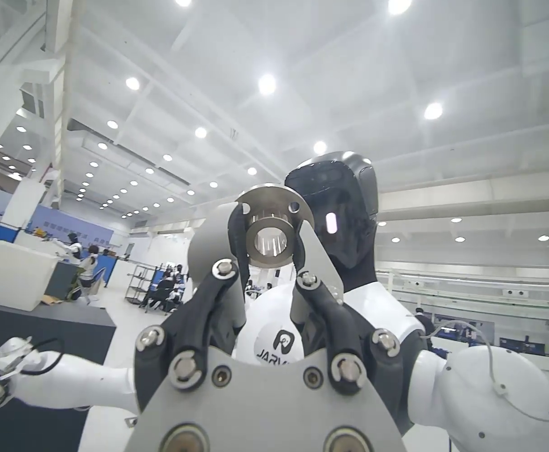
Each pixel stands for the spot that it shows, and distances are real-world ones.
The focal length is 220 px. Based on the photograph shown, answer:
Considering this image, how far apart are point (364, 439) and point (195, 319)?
5.8cm

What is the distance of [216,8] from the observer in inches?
108.89

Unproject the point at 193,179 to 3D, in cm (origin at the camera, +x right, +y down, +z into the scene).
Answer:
(-252.9, -145.7, 668.6)

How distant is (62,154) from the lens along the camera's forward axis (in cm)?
599.4

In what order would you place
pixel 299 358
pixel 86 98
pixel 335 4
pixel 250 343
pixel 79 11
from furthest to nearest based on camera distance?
pixel 86 98
pixel 79 11
pixel 335 4
pixel 250 343
pixel 299 358

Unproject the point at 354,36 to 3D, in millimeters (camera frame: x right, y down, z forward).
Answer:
(1074, -2534, 2783)

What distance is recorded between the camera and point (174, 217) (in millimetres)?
7507

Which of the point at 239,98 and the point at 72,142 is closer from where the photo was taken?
the point at 239,98

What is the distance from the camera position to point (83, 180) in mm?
6423

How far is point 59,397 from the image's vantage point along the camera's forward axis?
0.363 meters

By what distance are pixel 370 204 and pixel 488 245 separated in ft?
24.315

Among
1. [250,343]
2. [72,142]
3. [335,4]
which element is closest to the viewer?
[250,343]

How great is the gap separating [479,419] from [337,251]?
27.5 centimetres

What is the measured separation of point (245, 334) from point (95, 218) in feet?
26.841

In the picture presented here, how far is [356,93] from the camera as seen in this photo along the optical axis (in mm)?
3474

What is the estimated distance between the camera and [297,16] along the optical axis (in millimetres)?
2693

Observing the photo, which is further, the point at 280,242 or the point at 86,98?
the point at 86,98

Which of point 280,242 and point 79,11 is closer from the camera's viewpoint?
point 280,242

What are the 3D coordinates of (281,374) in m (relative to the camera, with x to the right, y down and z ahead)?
(0.002, 0.042, 0.061)

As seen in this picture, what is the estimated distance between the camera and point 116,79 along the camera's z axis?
3.998 meters

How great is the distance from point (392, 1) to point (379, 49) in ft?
1.831

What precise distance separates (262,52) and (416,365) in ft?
13.295

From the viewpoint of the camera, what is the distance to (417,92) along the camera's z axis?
3.268m
